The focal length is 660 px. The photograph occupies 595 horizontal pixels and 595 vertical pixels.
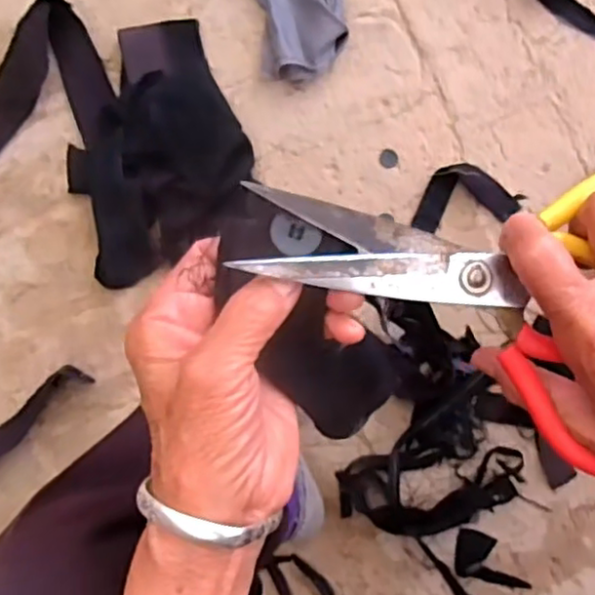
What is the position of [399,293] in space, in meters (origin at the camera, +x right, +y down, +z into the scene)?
(0.043, -0.001, 0.268)

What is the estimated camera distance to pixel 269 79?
0.809 m

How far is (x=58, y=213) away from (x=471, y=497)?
23.28 inches

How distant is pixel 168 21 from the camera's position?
827mm

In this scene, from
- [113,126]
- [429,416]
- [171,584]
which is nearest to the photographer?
[171,584]

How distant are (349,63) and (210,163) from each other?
0.672ft

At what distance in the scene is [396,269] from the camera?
0.883 ft

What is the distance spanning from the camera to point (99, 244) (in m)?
0.816

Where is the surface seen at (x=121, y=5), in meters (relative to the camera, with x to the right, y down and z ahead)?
(-0.213, -0.361, 0.861)

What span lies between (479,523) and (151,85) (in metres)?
0.633

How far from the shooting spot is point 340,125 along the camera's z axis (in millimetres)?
788

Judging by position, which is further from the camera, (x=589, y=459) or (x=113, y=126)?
(x=113, y=126)

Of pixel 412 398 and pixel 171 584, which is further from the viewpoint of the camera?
pixel 412 398

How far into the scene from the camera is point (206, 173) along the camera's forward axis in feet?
2.510

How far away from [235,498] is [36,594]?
0.133 meters

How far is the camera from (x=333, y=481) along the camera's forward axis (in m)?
0.741

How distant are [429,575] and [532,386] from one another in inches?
20.41

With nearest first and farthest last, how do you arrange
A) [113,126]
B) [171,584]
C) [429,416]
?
[171,584] < [429,416] < [113,126]

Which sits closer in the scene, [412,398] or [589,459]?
[589,459]

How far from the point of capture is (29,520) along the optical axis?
35.6 cm

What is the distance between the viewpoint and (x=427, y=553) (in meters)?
0.713

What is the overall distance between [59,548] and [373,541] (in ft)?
1.550

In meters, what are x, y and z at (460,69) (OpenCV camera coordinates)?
(0.193, -0.262, 0.763)
